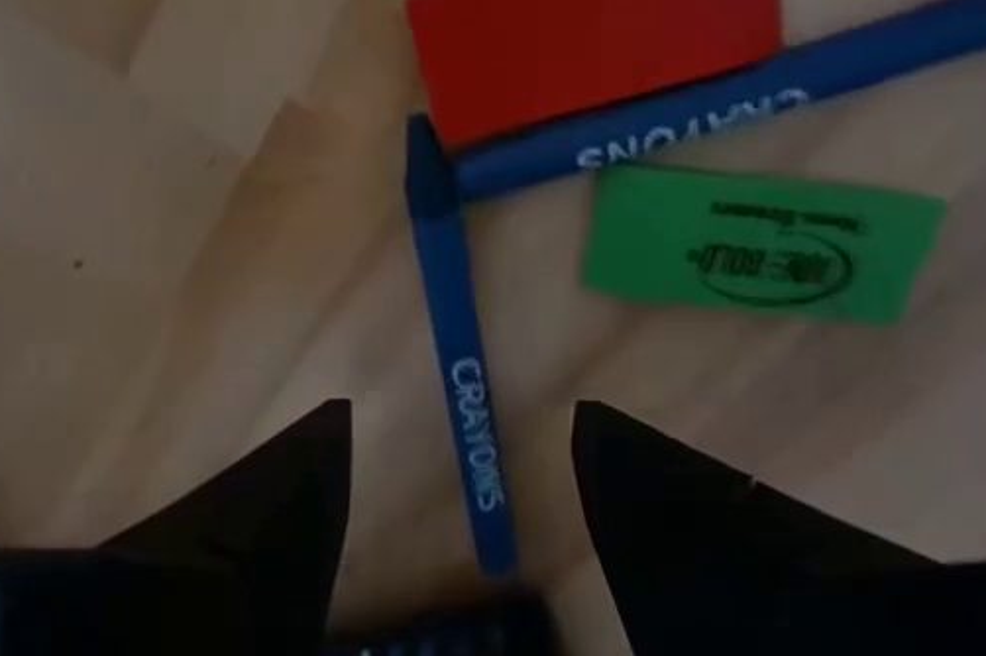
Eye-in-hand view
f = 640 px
A ruler laid along the green eraser at 761,248 would read about 4.9 cm.
To fit around the green eraser at 761,248, the fingers should spread 2.1 cm.
The z-distance from the camera to the blue crayon is 10.7 cm.
Relative to the camera, the red eraser at 594,40 sits at a depth of 8.4 cm.
